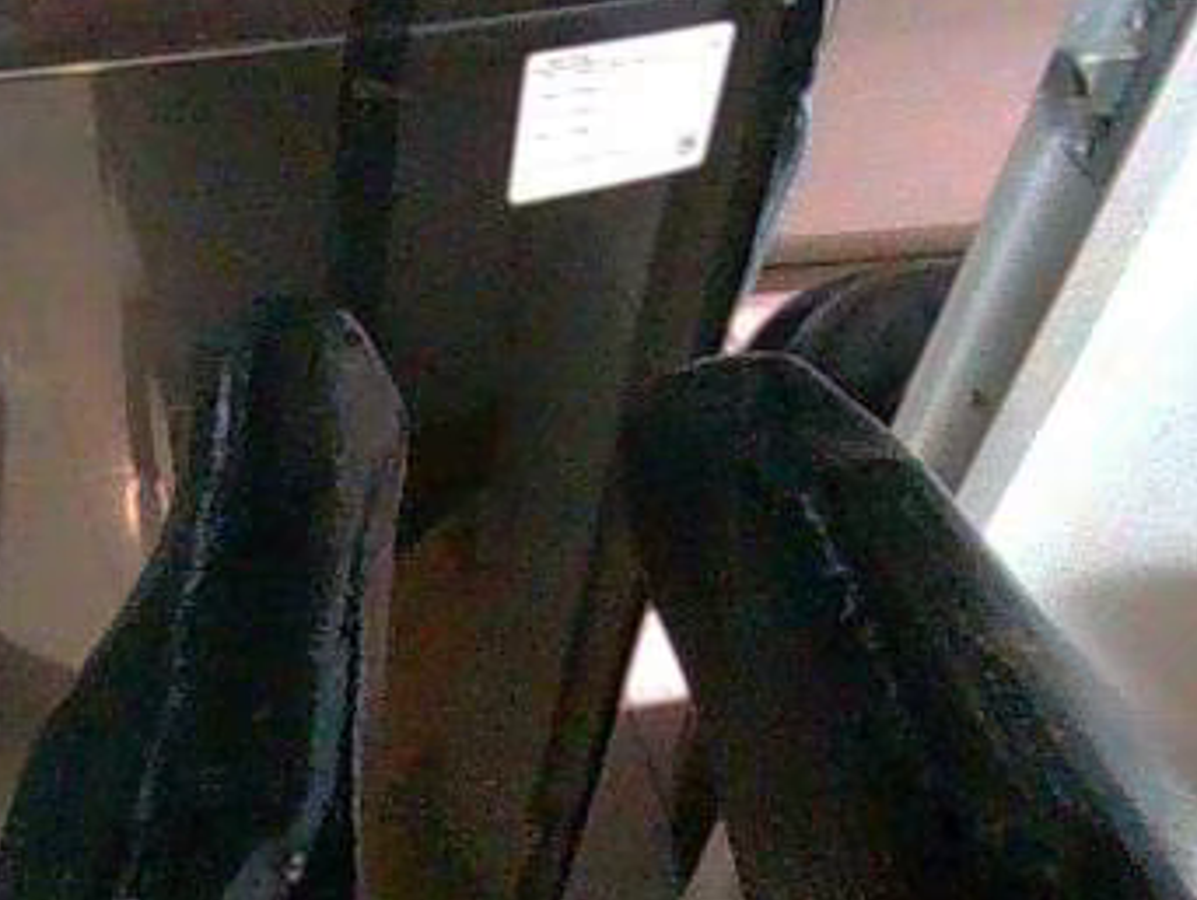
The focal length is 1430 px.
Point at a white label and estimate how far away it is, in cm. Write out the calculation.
Position in the image: (621, 110)
Edges: (515, 131), (719, 97)
Size in the image = √((719 - 515)² + (131 - 97)²) = 207 px
True size ≈ 5.7 cm
Depth = focal length × true size / size in the image = 1430 × 5.7 / 207 = 39.4 cm
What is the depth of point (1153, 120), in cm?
33.0
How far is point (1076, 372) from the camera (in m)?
0.371
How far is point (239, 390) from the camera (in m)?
0.087
